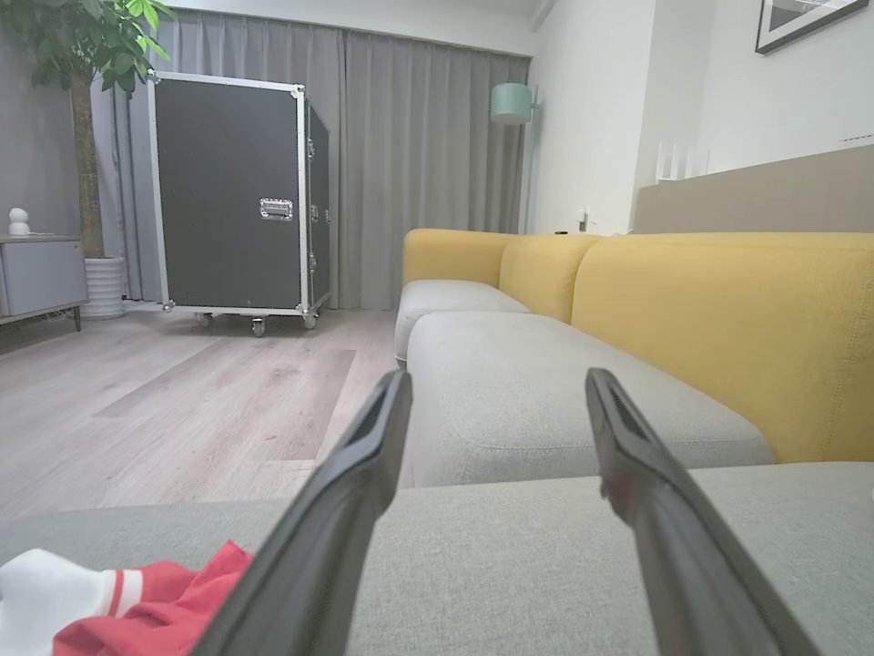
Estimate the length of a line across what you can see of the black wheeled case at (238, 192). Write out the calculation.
True size ≈ 116.4 cm
Opposite edges: (238, 79), (238, 315)
Size in the image = 315 - 79 = 236 px
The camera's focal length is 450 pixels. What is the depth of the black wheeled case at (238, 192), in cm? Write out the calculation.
Depth = focal length · true size / size in the image = 450 · 116.4 / 236 = 221.9 cm
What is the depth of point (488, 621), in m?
0.273
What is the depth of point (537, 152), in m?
3.210
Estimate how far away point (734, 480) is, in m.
0.494
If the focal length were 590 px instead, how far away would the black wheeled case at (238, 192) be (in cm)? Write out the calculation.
Depth = focal length · true size / size in the image = 590 · 116.4 / 236 = 291.0 cm
